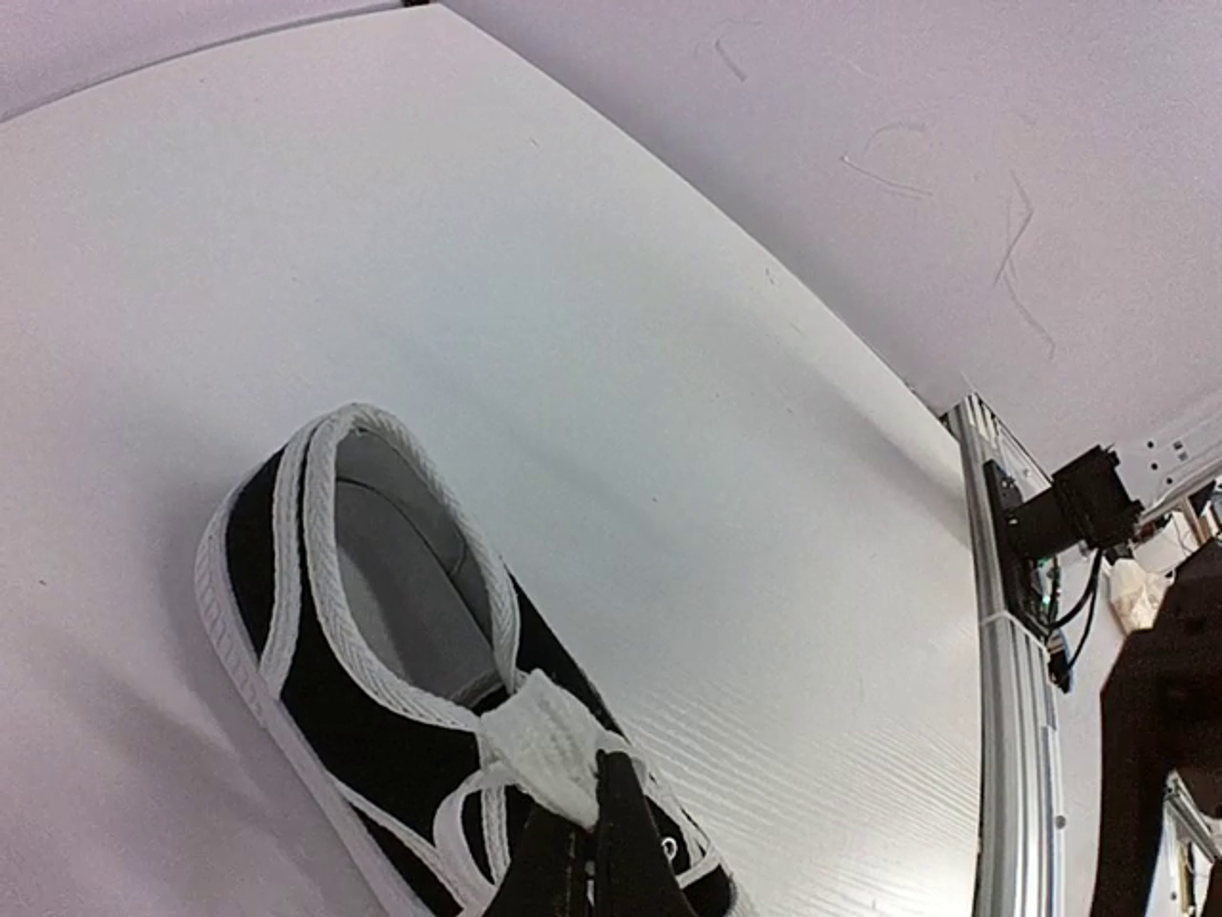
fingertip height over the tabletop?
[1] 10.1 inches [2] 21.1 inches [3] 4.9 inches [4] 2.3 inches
[3]
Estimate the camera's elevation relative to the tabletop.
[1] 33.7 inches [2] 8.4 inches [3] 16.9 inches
[2]
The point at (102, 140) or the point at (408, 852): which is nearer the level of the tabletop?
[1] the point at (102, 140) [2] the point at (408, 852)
[1]
